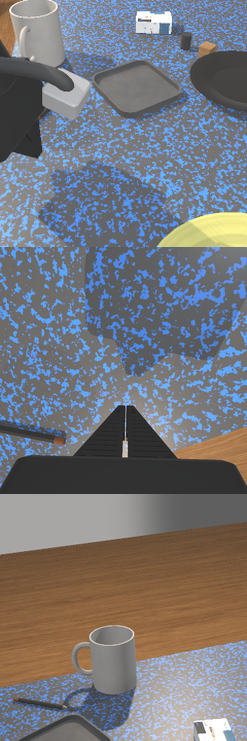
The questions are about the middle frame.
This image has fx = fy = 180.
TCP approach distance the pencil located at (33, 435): 2.0 cm.
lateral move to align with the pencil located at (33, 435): 9.6 cm to the left.
